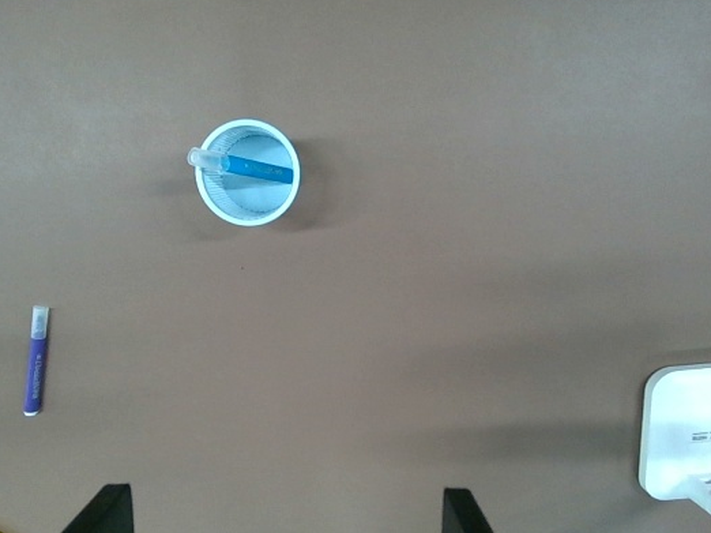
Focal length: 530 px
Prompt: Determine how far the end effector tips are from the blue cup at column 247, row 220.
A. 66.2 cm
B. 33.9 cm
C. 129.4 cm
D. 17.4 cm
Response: B.

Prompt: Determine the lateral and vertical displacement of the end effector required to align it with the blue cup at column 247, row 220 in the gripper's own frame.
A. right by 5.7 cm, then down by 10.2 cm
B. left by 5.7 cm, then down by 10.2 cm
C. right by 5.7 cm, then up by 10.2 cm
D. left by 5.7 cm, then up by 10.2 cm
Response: D.

